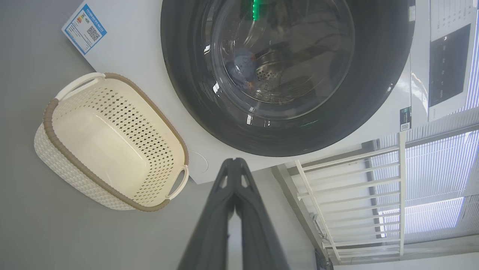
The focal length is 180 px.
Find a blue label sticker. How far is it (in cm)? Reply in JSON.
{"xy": [85, 31], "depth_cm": 39.8}
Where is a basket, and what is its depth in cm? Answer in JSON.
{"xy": [110, 144], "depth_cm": 46.2}
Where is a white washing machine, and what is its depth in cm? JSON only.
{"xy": [333, 84], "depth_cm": 38.7}
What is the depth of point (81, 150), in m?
0.400
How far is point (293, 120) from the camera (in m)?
0.435
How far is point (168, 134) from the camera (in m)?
0.492
